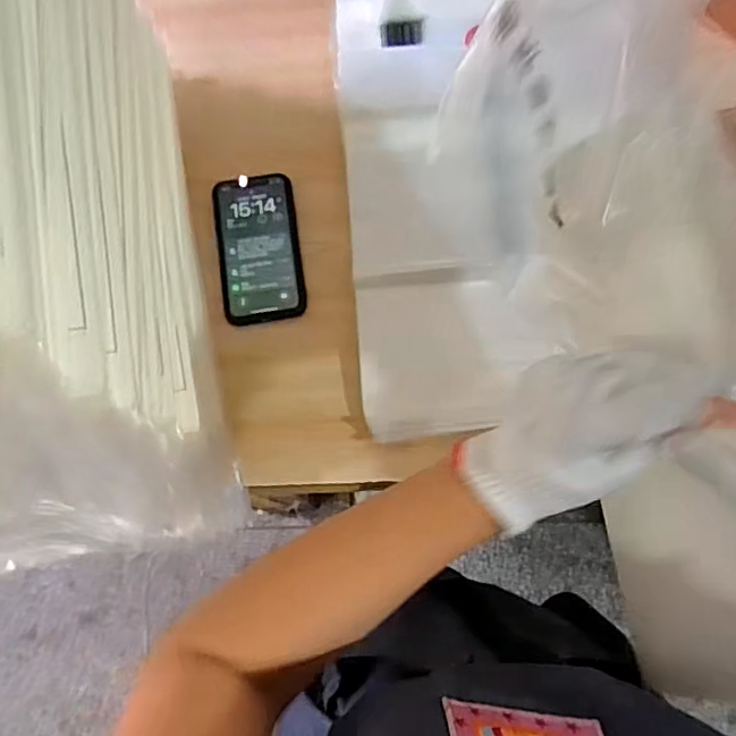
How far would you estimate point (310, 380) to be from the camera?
595 mm

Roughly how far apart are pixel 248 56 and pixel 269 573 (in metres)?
0.563

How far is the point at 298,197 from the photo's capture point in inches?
26.67

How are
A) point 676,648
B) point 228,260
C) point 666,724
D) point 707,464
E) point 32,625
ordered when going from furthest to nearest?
1. point 32,625
2. point 228,260
3. point 676,648
4. point 707,464
5. point 666,724

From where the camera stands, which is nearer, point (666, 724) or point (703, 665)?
point (666, 724)

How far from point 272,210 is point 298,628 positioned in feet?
1.376

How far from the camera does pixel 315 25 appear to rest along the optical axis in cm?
71.8

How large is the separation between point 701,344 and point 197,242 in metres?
0.469

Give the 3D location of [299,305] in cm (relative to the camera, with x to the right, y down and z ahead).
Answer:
(-6.2, -5.6, 61.2)

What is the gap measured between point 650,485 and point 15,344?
367mm

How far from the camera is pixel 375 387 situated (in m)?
0.574

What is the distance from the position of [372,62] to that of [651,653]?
60.3cm

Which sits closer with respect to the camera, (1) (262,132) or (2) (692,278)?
(2) (692,278)

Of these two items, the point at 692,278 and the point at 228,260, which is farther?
the point at 228,260

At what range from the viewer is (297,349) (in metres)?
0.607

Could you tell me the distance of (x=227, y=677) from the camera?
305 mm

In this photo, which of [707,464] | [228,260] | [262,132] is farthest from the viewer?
[262,132]

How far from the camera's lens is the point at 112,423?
1.074ft

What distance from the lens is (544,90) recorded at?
1.408 ft

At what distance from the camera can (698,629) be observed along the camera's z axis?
1.283ft

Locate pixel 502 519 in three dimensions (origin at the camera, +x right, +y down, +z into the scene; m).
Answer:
(0.074, 0.083, 0.335)

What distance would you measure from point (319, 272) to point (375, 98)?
186 mm

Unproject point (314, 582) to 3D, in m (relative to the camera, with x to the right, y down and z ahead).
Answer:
(-0.030, 0.124, 0.358)
